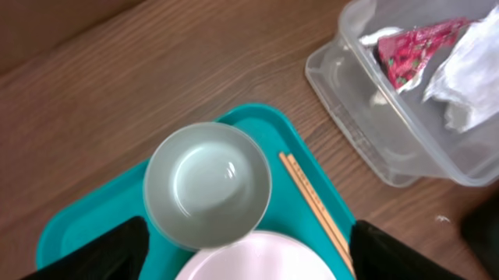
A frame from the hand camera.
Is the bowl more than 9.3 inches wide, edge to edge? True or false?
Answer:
False.
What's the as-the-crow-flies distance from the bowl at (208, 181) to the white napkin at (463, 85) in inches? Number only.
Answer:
12.6
